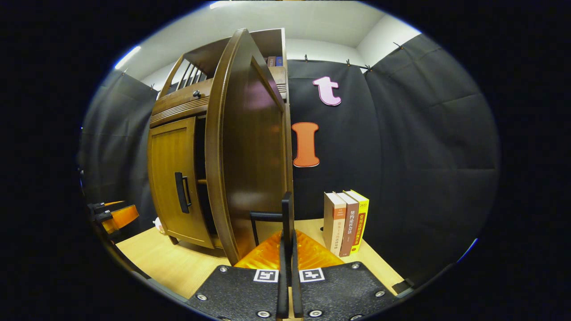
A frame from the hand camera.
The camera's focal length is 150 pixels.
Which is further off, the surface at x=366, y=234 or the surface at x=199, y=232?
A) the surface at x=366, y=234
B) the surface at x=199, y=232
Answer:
A
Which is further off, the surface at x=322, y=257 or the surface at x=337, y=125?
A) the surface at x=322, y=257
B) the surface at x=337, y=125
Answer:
B
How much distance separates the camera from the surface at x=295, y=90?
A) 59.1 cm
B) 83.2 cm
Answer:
B
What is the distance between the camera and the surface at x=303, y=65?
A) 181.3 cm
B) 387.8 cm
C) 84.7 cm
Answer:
C
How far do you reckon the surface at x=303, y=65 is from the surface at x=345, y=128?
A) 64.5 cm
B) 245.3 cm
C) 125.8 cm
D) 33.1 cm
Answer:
A
